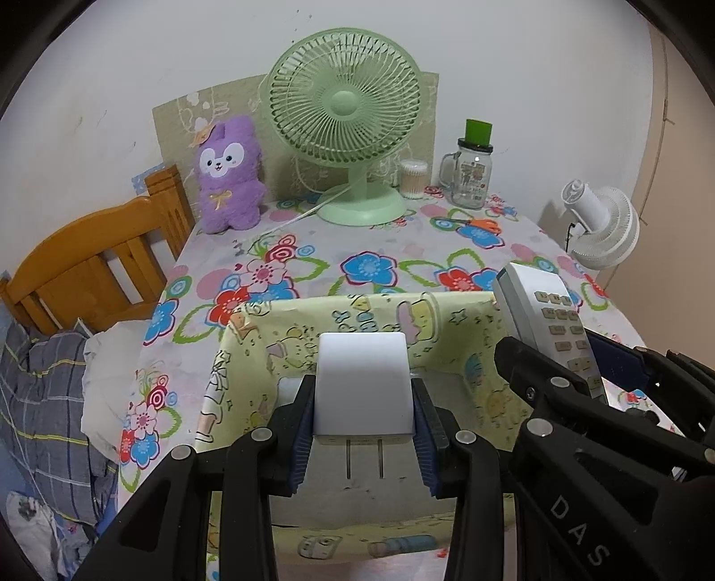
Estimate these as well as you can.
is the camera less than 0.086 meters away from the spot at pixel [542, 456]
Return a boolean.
True
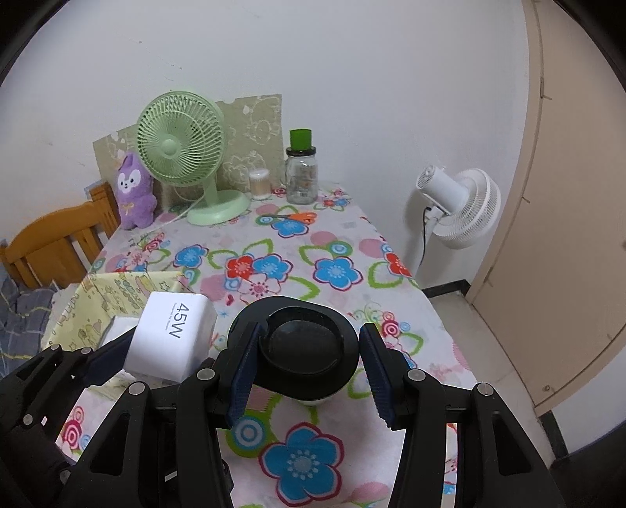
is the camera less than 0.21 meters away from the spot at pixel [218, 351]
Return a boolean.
False
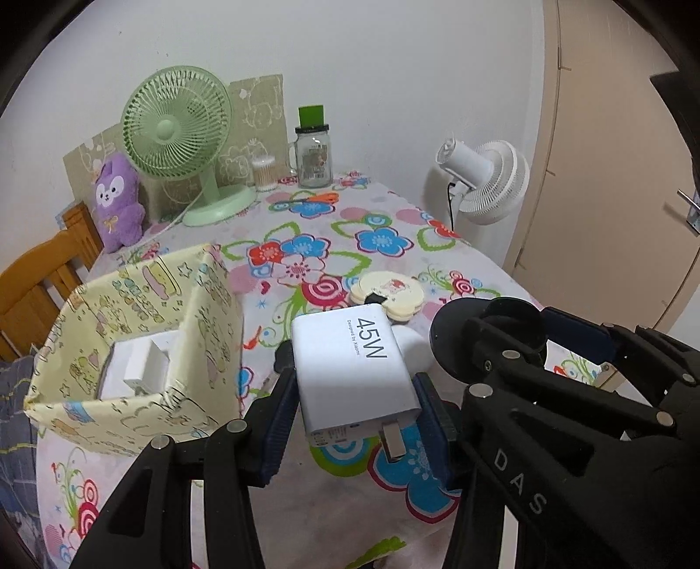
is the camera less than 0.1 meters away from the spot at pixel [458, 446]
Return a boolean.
True
